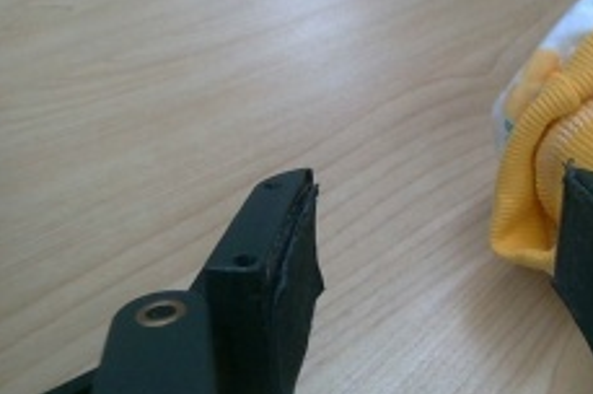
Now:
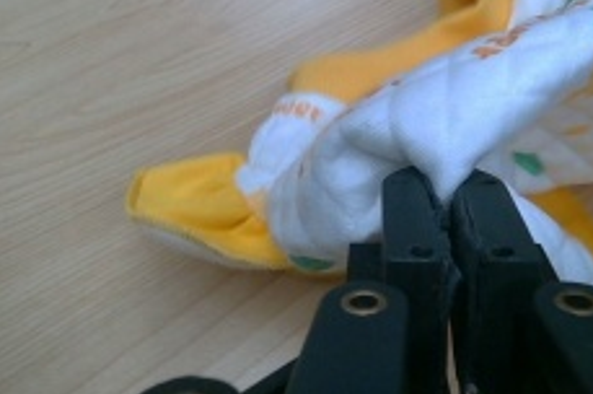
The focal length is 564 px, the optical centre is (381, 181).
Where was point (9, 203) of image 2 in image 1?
[42, 125]
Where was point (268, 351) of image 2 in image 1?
hidden
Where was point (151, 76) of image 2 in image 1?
[177, 36]
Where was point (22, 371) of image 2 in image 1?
[40, 254]
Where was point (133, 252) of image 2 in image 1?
[150, 167]
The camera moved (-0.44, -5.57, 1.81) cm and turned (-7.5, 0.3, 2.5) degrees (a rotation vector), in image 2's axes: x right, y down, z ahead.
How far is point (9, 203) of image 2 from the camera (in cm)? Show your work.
Same point in image 1: (42, 125)
Lens distortion: small
Corrected for the turn = (42, 125) rotated by (7.5, -0.3, -2.5) degrees = (27, 64)
Shift in y = 64 - 203 = -139 px
Pixels from centre = 64 - 181 = -117 px
Depth = (focal length × move down - pixels from centre × move ahead) / shift = (564 × (-5.57) - (-117) × 1.81) / (-139) = (-3141.48 - (-211.77)) / (-139) = -2929.71 / (-139) = 21.1 cm
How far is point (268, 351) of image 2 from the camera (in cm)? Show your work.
Same point in image 1: hidden, so can't triangulate
Depth ≈ 18.3 cm
